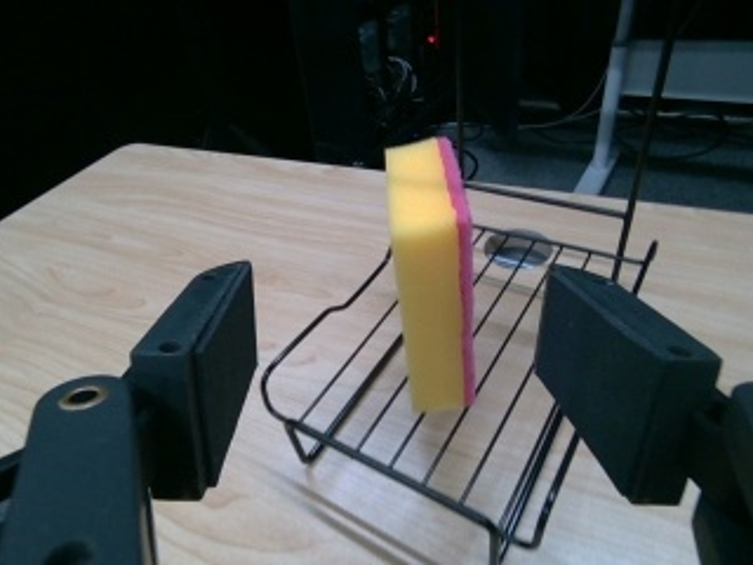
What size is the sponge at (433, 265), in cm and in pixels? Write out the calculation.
Actual size: about 12.4 cm
Endpoints: (424, 140), (445, 408)
Size in the image = sqrt((445 - 424)^2 + (408 - 140)^2) = 269 px
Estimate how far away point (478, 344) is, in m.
0.321
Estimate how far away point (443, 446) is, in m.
0.272
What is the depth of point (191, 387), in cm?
7.0
